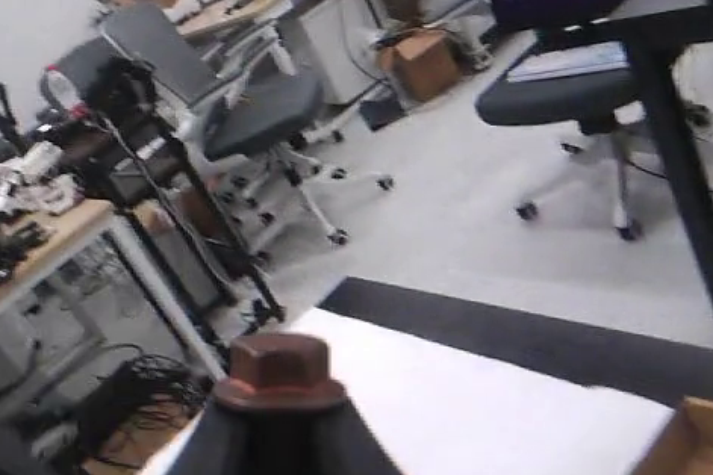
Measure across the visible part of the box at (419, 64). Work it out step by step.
Real span ≈ 28.4 cm
Edges: (407, 39), (435, 96)
Apparent span = sqrt((435 - 407)^2 + (96 - 39)^2) = 64 px
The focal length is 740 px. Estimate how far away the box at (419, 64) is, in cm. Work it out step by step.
Depth = focal length * real span / apparent span = 740 * 28.4 / 64 = 328.4 cm
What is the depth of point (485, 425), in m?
0.686
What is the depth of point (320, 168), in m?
3.131
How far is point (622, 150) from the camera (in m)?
2.016
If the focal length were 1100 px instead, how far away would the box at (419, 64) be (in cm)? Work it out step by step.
Depth = focal length * real span / apparent span = 1100 * 28.4 / 64 = 488.1 cm
